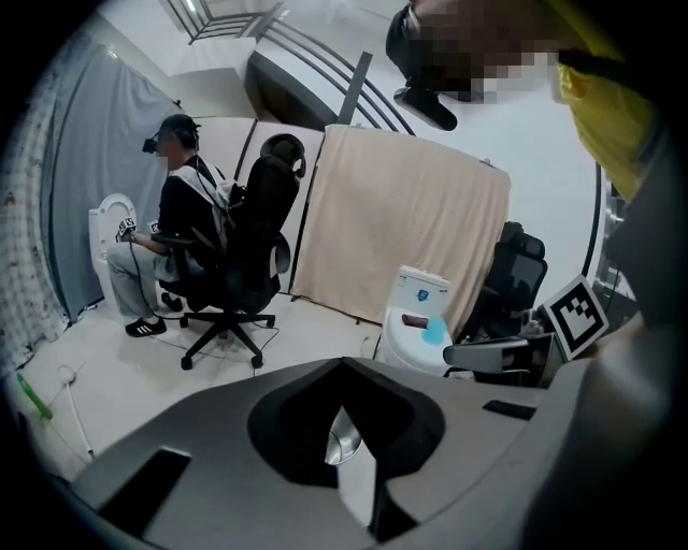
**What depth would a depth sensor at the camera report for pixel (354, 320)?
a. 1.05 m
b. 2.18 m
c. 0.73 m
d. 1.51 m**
d. 1.51 m

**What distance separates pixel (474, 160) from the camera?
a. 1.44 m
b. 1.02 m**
b. 1.02 m

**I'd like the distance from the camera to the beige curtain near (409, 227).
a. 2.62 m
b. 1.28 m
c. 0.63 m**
b. 1.28 m

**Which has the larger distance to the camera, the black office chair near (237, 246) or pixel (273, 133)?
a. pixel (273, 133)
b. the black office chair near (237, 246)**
a. pixel (273, 133)

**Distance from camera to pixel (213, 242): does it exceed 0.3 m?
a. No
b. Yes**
b. Yes

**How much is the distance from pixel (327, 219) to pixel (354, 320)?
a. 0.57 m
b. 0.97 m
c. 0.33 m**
b. 0.97 m

